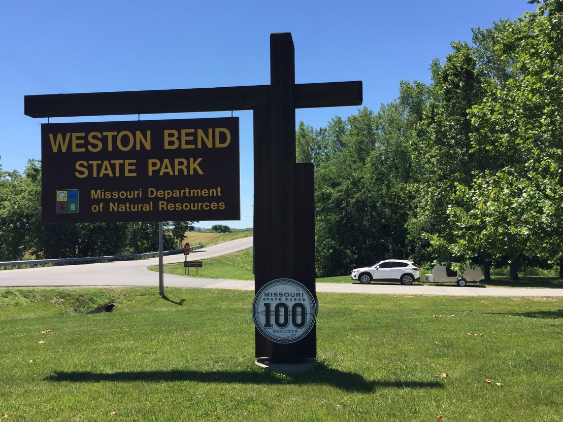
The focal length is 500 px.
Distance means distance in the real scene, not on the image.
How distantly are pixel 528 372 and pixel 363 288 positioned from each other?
19.5m

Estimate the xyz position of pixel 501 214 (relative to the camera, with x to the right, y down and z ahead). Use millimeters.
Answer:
(6777, 104, 15393)

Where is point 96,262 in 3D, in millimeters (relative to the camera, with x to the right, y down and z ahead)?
(-17318, 4813, 45982)

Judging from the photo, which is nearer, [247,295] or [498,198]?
[498,198]

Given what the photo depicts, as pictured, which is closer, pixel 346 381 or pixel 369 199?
pixel 346 381

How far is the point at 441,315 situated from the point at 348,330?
5184 mm

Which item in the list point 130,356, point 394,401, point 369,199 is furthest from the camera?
point 369,199

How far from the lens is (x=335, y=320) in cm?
1315

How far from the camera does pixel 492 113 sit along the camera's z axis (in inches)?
797

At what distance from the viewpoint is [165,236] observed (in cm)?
6674

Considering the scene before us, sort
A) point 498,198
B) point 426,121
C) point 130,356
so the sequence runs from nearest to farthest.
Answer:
point 130,356
point 498,198
point 426,121

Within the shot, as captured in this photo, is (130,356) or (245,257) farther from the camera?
(245,257)

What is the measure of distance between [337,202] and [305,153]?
18.7m

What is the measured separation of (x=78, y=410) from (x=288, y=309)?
3122 millimetres

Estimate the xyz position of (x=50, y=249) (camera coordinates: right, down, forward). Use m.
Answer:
(-25.80, 4.33, 54.79)

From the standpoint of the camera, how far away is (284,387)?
20.0 feet

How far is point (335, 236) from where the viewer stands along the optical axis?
146ft

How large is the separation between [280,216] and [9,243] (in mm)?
56391

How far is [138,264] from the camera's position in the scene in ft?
141

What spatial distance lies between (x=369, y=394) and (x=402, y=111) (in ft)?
155

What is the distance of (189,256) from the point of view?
53919 mm

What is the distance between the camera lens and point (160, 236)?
23.2 meters

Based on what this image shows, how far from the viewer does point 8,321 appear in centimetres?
1488
